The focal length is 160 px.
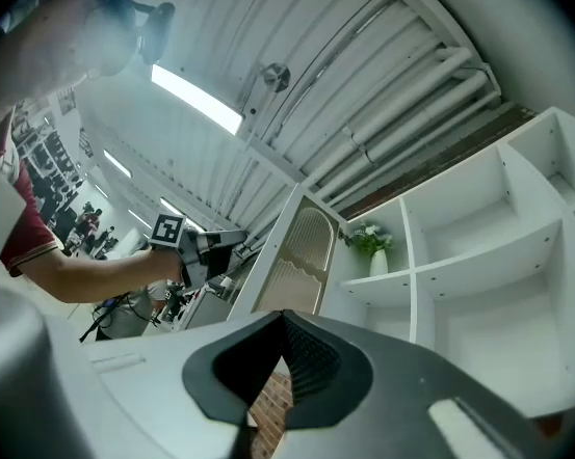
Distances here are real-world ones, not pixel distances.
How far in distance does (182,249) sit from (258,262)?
8.60 inches

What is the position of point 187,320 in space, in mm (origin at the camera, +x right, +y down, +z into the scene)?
(-1382, 1245, 1751)

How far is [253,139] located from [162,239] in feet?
5.457

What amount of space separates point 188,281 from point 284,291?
0.869ft

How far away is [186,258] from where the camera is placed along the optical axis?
0.829ft

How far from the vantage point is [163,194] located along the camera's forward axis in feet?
9.727

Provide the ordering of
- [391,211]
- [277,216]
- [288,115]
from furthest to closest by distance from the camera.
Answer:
[277,216] > [288,115] > [391,211]

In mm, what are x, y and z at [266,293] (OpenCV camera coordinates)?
(-57, 175, 408)

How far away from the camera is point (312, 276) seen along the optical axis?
0.504 metres

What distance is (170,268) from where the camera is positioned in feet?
0.816

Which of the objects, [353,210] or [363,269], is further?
[353,210]

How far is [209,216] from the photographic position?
3004mm

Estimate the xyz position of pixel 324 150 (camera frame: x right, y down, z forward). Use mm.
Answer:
(377, -806, 1482)

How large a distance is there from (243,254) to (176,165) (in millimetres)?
2175

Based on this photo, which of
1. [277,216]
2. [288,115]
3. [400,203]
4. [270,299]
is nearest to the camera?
[270,299]

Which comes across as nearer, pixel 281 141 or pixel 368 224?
pixel 368 224

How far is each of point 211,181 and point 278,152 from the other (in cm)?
137.0

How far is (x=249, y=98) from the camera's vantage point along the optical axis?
1.280 m

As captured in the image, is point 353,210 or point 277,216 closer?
point 353,210

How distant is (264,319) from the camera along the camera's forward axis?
0.296 ft

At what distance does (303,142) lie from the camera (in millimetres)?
1508

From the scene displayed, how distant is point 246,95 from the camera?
125.7cm

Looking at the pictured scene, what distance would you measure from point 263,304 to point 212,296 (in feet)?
6.947
